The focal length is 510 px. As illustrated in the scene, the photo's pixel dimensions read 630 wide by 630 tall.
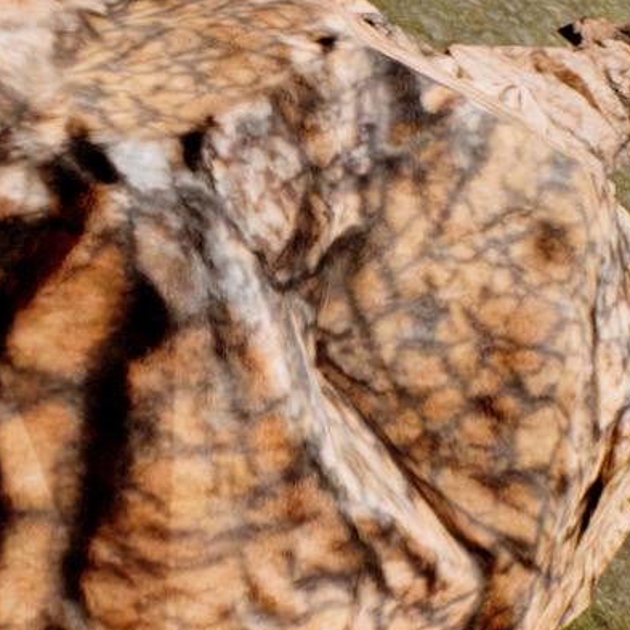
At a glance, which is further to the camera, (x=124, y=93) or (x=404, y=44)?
(x=404, y=44)

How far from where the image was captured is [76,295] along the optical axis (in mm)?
3374

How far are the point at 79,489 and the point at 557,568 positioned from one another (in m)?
4.79

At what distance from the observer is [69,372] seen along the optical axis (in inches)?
139

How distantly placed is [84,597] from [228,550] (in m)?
1.15

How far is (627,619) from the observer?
9192mm

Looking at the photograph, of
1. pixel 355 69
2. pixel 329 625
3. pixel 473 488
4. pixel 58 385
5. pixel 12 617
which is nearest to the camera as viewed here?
pixel 58 385

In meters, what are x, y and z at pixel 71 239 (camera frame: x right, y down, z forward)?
(-1.69, -0.52, 3.31)

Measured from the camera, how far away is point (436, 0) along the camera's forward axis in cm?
2217

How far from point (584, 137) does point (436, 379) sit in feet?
58.6

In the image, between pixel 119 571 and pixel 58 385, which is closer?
pixel 58 385

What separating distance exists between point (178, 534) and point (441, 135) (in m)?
4.29

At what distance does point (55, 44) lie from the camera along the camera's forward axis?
13.8ft

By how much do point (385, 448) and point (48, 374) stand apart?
311 cm

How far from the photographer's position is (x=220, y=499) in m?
3.84

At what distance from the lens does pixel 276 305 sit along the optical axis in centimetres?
406

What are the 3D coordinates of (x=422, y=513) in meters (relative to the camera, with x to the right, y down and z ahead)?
(0.88, 1.69, 4.95)

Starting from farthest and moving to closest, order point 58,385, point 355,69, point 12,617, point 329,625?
1. point 355,69
2. point 329,625
3. point 12,617
4. point 58,385

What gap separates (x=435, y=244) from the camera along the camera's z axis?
5.26 metres

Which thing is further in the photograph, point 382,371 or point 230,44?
point 382,371

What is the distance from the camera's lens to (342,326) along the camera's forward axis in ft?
17.2

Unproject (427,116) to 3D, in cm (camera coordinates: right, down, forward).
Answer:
(111, -202, 514)

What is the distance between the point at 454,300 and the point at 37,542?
4.13 metres
